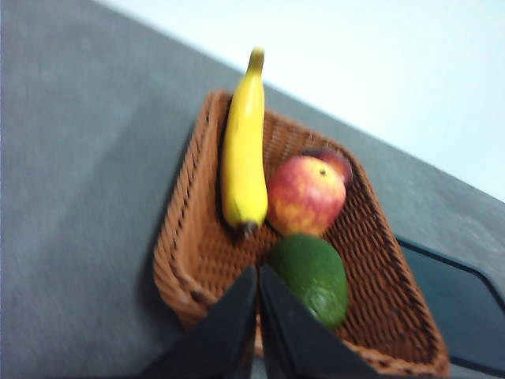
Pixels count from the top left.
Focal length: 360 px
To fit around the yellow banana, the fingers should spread 3.8 cm.
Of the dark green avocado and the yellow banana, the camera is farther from the yellow banana.
